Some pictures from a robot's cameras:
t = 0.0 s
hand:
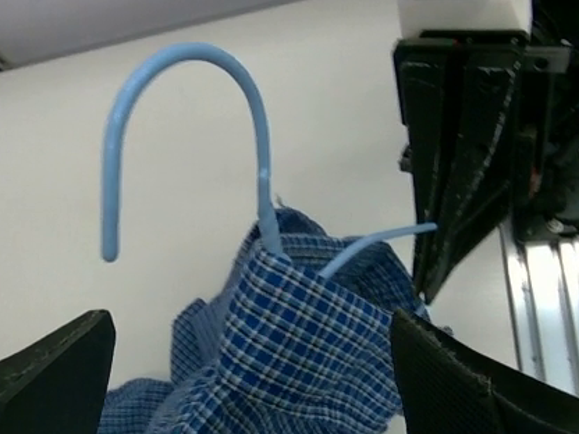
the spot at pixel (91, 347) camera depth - 12.4 cm
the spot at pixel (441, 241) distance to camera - 28.4 cm
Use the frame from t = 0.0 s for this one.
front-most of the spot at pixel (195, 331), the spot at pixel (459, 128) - the spot at pixel (459, 128)
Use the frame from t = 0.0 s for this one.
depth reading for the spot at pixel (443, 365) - 10.6 cm
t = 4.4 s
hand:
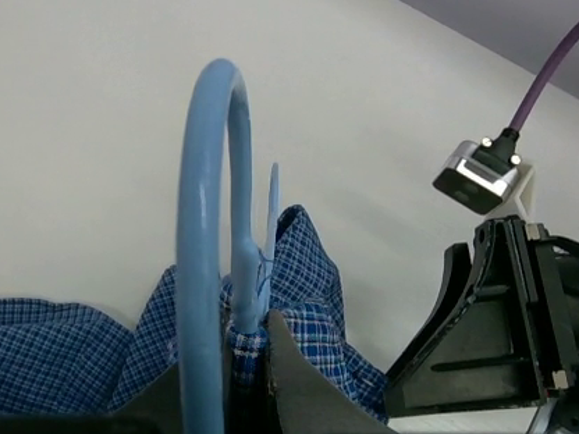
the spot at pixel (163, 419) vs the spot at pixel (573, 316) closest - the spot at pixel (163, 419)
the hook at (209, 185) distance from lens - 6.8 cm
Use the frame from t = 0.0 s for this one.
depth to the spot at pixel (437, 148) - 28.2 cm
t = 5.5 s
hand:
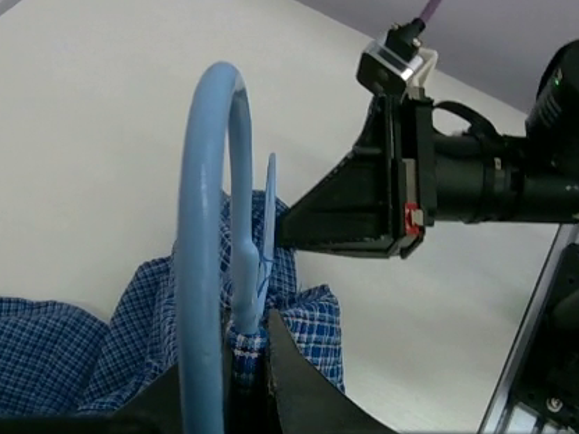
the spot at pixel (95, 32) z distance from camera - 67.7 cm
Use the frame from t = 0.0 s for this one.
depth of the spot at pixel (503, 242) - 56.2 cm
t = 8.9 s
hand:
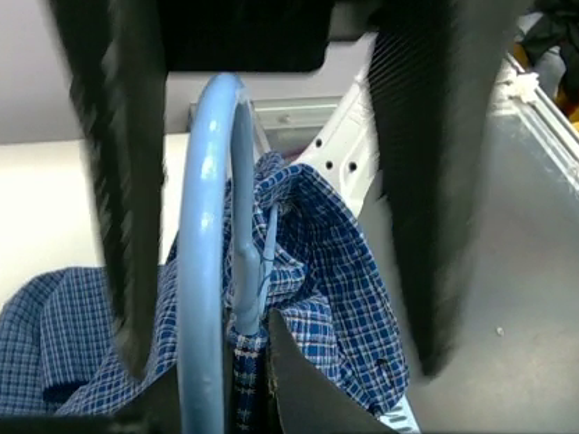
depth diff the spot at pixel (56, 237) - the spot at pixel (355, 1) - 43.6 cm
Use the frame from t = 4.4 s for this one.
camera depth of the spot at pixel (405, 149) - 59.2 cm
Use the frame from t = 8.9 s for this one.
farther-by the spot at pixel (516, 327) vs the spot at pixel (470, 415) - 8.4 cm
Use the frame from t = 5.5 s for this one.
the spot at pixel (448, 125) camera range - 68.5 cm
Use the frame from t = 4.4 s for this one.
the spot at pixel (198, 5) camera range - 64.1 cm
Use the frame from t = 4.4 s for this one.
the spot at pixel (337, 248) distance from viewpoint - 52.8 cm
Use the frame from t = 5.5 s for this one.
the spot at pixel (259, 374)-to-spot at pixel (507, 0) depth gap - 58.2 cm
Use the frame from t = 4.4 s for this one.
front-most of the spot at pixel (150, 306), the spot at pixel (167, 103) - the spot at pixel (150, 306)
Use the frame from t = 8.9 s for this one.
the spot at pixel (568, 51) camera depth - 194.1 cm
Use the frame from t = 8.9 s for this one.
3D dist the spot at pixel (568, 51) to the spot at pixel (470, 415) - 176.0 cm
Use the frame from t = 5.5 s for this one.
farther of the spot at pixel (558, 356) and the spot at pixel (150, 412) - the spot at pixel (558, 356)
